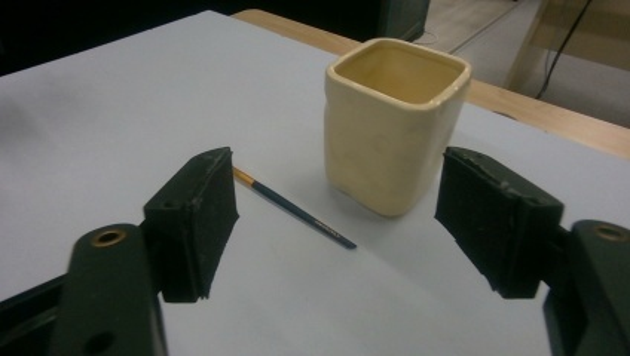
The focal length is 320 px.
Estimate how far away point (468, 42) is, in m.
2.15
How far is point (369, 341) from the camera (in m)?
0.20
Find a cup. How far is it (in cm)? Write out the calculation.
Pixel: (397, 83)
Endpoints: (356, 200), (409, 43)
Span in the image = sqrt((409 - 356)^2 + (200 - 43)^2) = 166 px
Actual span: about 13.1 cm
Depth = focal length * actual span / span in the image = 320 * 13.1 / 166 = 25.3 cm
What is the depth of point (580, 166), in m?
0.31
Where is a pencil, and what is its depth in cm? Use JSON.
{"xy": [253, 183], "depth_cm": 29.4}
